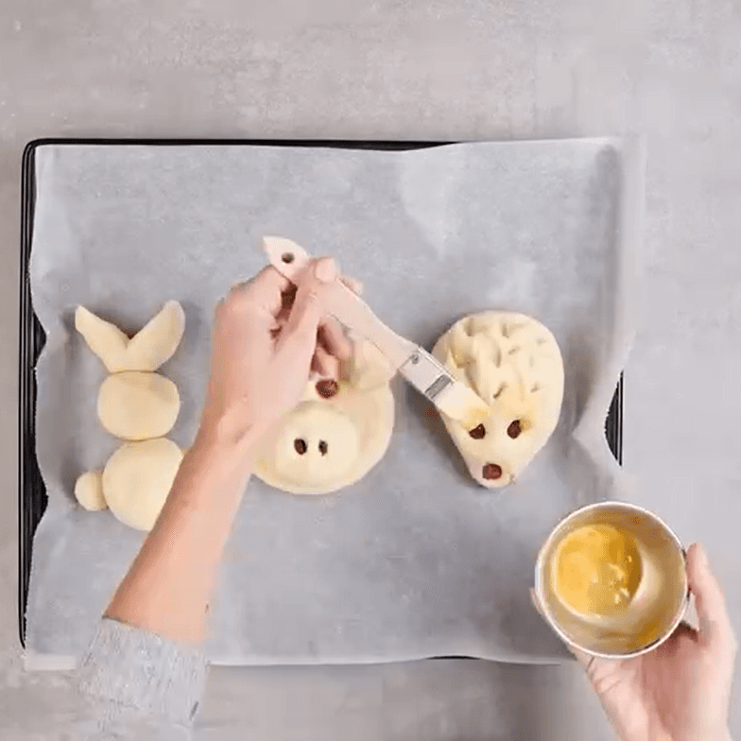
- what's the real distance the pale raw dough at x=505, y=387 to the parchment paper at x=420, y=285
Report lengths in m.
- Approx. 0.11 m.
- Estimate how far the spot at x=393, y=467 lies from the metal bowl at x=645, y=602 in the physical scene. Report lengths in m.
- Approx. 0.22 m.
- How far apart are the baking tray at x=37, y=336 and the bunny-shaped dough at x=133, y=416 in real space, point to point (m)?
- Approx. 0.11 m.
